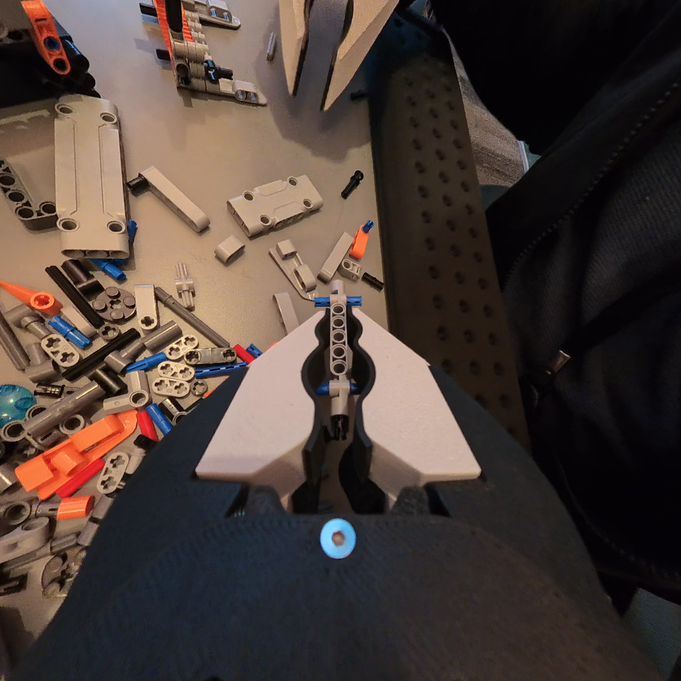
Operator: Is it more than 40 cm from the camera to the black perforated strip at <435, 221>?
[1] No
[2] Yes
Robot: [1]
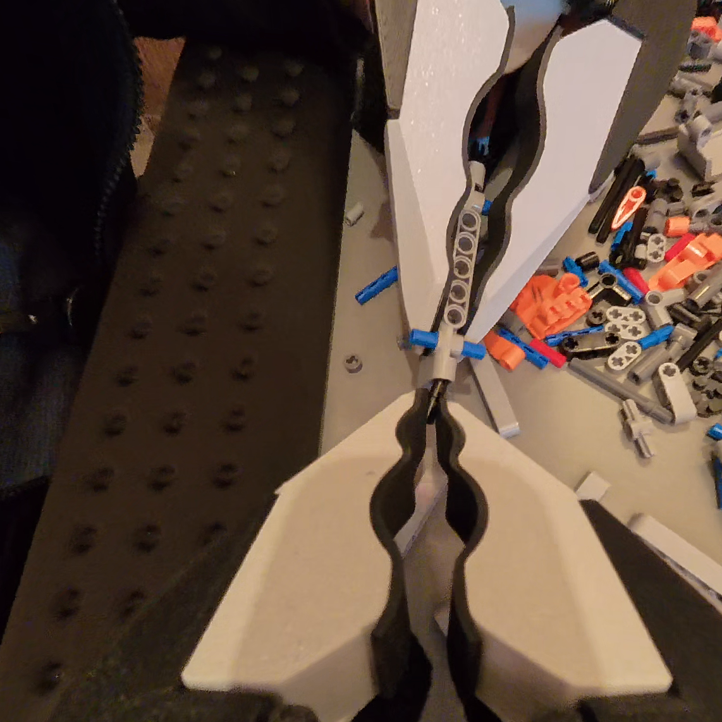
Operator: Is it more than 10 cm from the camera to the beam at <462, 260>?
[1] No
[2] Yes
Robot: [2]
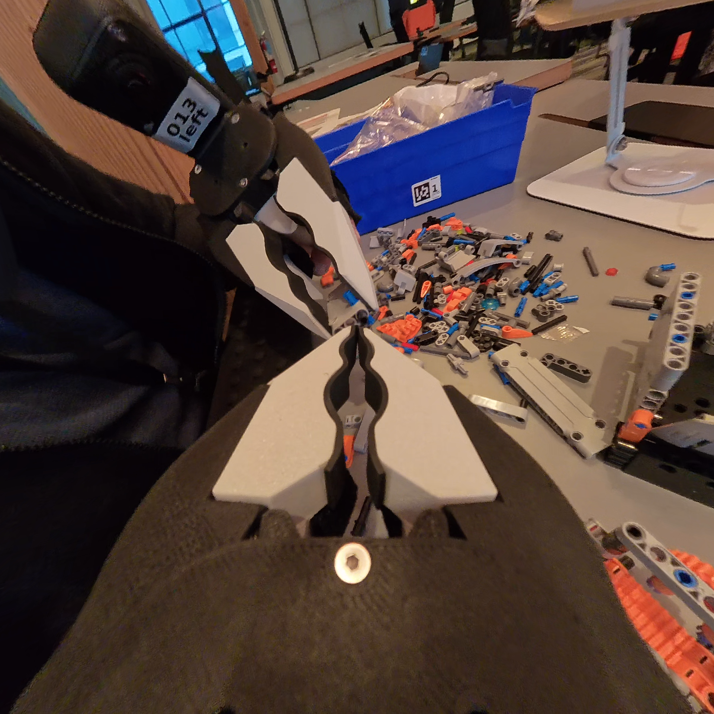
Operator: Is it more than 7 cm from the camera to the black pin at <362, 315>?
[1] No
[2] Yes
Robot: [2]
